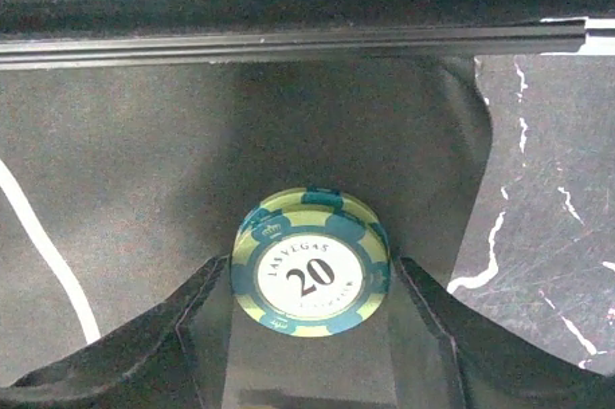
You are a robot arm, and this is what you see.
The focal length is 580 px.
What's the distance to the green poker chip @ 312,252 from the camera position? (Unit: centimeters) Somewhere near 14.1 centimeters.
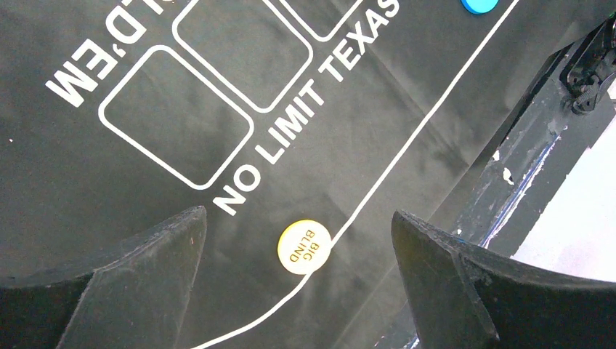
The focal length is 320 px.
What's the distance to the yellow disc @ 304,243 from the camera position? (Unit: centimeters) Somewhere near 28.7 centimeters.
